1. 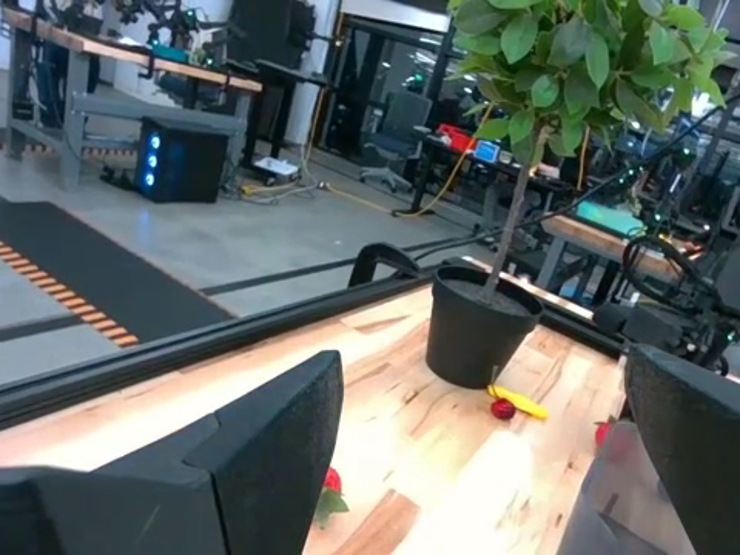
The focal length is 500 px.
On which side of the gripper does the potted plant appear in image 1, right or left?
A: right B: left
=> A
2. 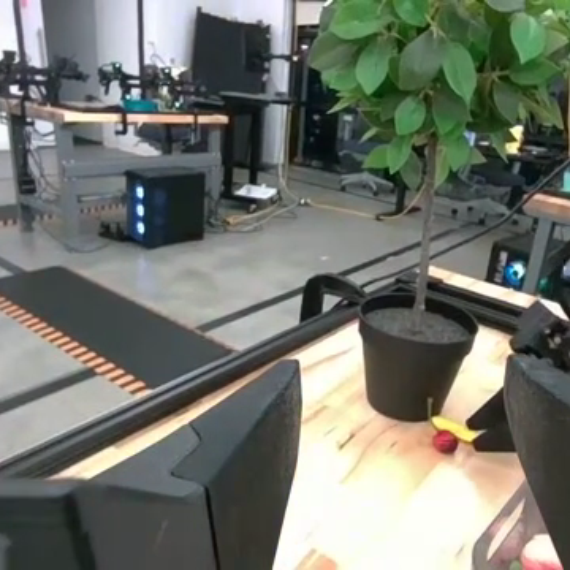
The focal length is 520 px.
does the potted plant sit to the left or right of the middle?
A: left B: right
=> B
